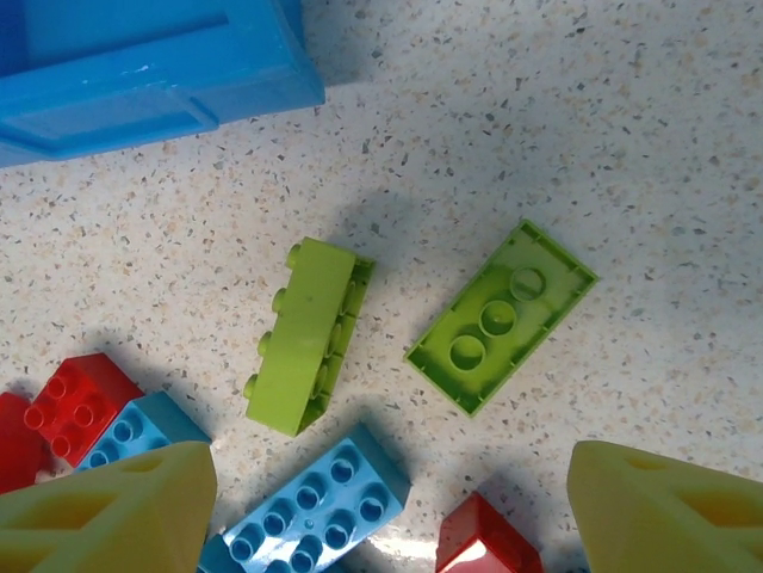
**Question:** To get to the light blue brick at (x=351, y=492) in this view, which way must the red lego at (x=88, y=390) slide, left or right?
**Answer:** right

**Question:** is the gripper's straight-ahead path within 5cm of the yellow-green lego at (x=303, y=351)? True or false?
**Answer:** true

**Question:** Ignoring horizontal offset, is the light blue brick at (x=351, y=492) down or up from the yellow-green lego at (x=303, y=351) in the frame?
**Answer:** down

